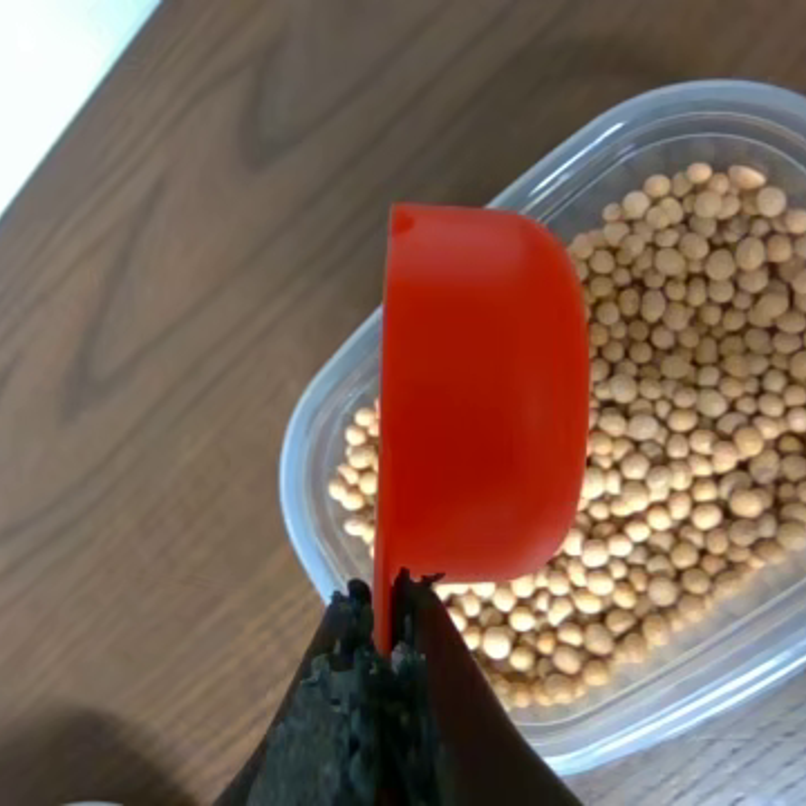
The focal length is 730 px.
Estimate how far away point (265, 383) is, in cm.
28.5
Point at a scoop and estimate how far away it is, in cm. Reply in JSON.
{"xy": [486, 327], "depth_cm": 9.5}
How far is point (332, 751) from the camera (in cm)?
6.0
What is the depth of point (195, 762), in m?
0.287
